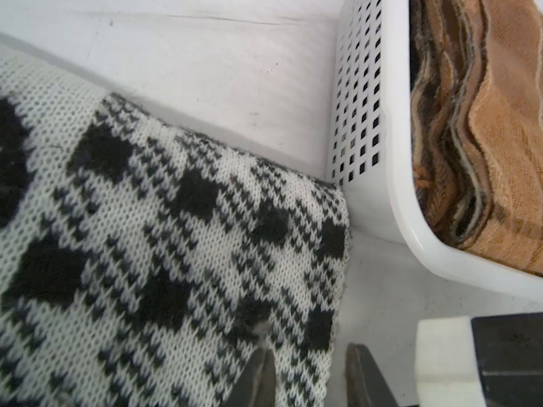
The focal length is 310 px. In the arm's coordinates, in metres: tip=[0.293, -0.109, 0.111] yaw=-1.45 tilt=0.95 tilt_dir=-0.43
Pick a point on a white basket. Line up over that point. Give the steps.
White basket: at (369, 150)
Spot straight below the gripper: (212, 329)
Gap right in the picture ≈ 0.069 m
Gap up in the picture ≈ 0.085 m
Picture right, in the arm's axes = (cos(yaw), sin(yaw)) = (cos(-1.45), sin(-1.45)) = (0.121, -0.993)
Picture up, in the arm's axes = (-sin(yaw), cos(yaw)) = (0.993, 0.121)
Move = gap right × picture right + gap up × picture up = 0.069 × (0.121, -0.993) + 0.085 × (0.993, 0.121) = (0.093, -0.058) m
Target = tip + move = (0.293, -0.109) + (0.093, -0.058) = (0.386, -0.167) m
Distance to move = √(0.093² + (-0.058)²) = 0.110 m
Lined up before moving (within 0.02 m)? 0.110 ≥ 0.02, so no
